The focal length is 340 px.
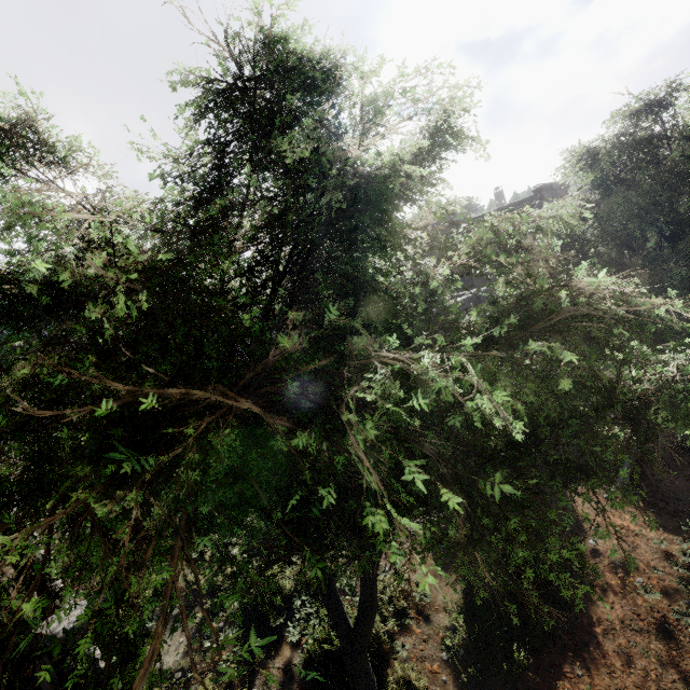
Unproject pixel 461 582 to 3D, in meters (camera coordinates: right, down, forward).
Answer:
(1.01, 2.05, 2.97)

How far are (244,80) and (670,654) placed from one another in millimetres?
9767

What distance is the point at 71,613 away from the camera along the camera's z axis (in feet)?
18.8

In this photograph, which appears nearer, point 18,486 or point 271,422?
point 271,422

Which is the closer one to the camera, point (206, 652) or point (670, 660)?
point (670, 660)

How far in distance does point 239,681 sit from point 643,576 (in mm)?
7767

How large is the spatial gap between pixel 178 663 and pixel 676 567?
9.72 metres

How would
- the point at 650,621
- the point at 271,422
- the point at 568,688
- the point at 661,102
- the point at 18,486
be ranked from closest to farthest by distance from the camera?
the point at 271,422
the point at 18,486
the point at 568,688
the point at 650,621
the point at 661,102

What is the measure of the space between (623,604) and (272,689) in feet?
21.3

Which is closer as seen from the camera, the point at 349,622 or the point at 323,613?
the point at 349,622

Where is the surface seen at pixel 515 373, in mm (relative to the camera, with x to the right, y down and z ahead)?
(1209, 202, 2441)

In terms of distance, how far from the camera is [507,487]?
1.37 metres

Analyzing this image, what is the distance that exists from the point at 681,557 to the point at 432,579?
9.14 metres

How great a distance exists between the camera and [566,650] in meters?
5.89

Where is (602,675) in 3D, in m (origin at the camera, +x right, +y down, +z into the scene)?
(4.10, 5.27, 5.50)

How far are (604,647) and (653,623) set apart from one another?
96cm

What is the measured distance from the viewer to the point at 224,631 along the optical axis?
7191mm

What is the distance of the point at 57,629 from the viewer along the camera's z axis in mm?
5453

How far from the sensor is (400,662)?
607 cm

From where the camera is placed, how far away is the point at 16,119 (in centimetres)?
350

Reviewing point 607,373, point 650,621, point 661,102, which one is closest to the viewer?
point 607,373

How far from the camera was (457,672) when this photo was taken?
19.1 feet

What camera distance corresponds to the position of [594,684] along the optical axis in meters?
5.41
